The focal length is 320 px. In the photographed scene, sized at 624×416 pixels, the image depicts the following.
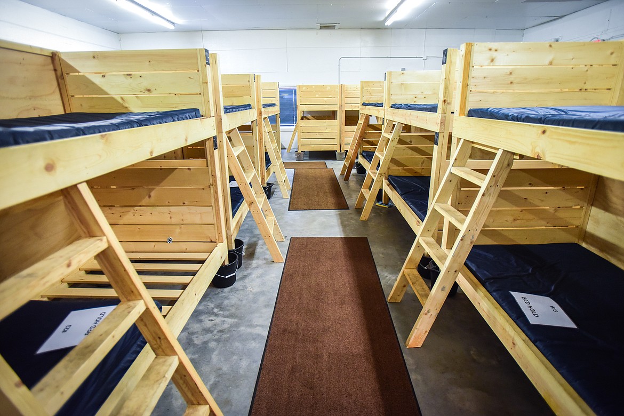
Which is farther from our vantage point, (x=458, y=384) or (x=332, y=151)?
(x=332, y=151)

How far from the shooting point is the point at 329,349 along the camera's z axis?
190 cm

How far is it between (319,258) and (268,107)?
3.01 m

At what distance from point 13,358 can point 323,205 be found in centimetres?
369

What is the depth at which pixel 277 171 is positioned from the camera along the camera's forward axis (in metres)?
4.95

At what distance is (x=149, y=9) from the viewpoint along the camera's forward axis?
683 centimetres

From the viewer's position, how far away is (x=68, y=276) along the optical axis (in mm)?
2094

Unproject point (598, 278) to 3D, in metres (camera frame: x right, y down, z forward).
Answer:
(1.62, 0.40, 1.80)

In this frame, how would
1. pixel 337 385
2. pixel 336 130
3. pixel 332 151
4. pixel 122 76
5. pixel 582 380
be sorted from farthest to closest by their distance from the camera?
pixel 332 151, pixel 336 130, pixel 122 76, pixel 337 385, pixel 582 380

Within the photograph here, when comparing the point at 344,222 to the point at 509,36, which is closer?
the point at 344,222

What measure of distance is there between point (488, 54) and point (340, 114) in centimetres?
565

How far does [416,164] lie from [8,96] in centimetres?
366

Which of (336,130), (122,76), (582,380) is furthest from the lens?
(336,130)

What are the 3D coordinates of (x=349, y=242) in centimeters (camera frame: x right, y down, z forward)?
(40, 37, 338)

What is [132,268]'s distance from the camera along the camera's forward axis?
103 cm

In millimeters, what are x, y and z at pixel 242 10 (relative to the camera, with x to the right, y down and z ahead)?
(-1492, -4269, 6891)

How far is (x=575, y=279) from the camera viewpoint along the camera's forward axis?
5.87 ft

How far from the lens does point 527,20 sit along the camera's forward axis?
8242 mm

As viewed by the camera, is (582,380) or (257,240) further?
(257,240)

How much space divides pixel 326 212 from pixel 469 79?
8.69 feet

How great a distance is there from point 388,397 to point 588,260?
5.06 ft

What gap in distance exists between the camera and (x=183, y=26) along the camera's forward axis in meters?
8.43

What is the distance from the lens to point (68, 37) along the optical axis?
283 inches
